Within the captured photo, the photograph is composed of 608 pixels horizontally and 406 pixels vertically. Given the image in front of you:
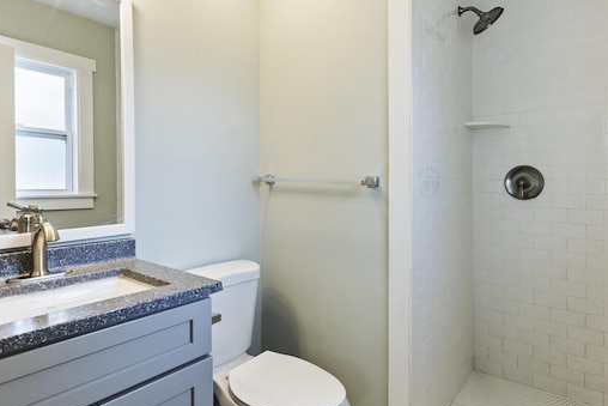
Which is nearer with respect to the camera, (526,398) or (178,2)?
(178,2)

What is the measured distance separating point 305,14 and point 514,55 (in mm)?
1282

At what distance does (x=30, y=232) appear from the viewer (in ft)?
4.04

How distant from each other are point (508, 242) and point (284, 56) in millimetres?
1708

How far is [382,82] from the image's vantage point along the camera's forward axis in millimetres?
1511

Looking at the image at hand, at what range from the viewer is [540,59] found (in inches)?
77.9

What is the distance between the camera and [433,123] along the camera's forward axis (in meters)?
1.64

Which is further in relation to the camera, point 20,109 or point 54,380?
point 20,109

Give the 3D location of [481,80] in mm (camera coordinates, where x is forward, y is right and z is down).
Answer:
(2177, 1117, -767)

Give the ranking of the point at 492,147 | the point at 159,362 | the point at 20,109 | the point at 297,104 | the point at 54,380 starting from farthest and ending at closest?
the point at 492,147 > the point at 297,104 > the point at 20,109 > the point at 159,362 > the point at 54,380

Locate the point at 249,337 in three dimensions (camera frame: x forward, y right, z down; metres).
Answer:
(1.70, -0.25, 0.62)

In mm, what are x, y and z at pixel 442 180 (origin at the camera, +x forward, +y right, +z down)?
(1740, 684, -114)

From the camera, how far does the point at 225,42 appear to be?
180cm

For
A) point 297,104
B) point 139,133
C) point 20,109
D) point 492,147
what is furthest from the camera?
point 492,147

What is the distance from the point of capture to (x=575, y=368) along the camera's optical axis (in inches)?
76.7

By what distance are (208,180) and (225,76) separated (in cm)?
54

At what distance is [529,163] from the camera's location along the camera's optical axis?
2052mm

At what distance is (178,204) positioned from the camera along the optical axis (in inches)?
64.9

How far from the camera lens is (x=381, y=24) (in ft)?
4.91

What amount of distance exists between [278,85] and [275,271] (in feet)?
3.28

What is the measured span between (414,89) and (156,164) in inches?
44.9

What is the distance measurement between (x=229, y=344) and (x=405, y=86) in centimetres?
132

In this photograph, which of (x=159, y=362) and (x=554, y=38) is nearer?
(x=159, y=362)
